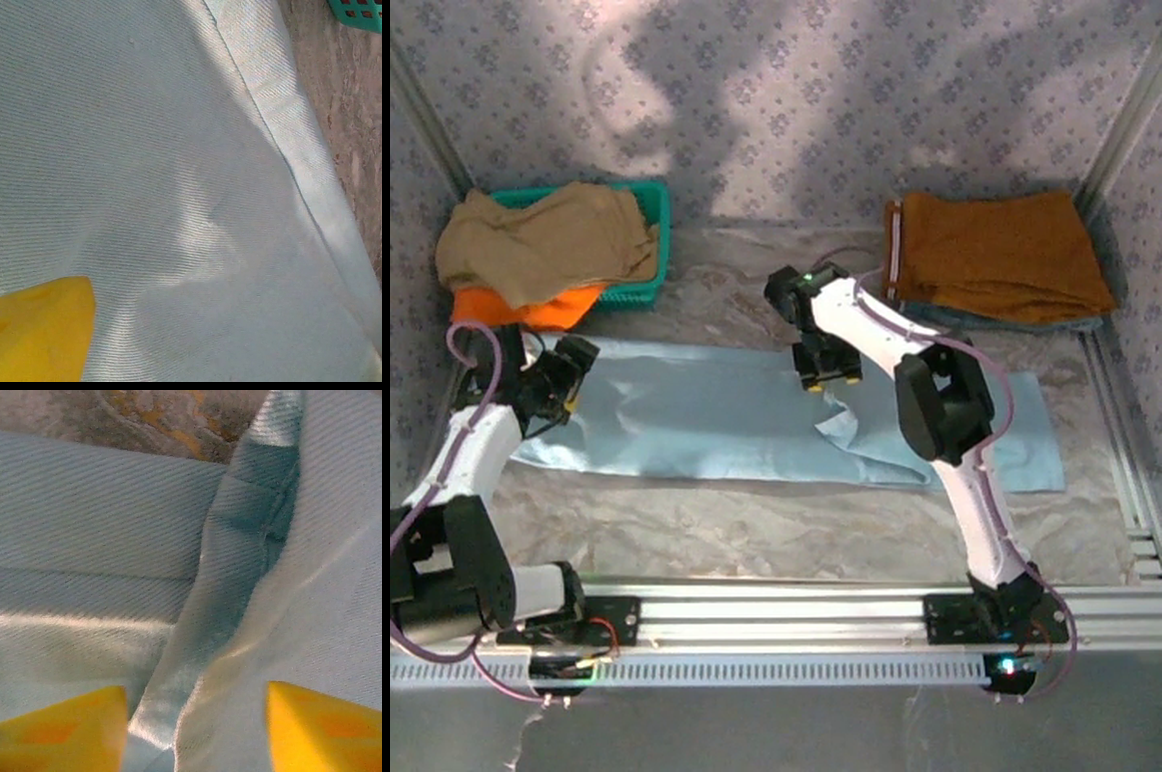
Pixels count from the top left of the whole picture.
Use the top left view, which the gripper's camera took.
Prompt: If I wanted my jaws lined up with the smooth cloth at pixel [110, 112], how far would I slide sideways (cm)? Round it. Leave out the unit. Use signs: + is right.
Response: -5

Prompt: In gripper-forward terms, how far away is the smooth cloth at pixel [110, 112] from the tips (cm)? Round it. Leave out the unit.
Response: 6

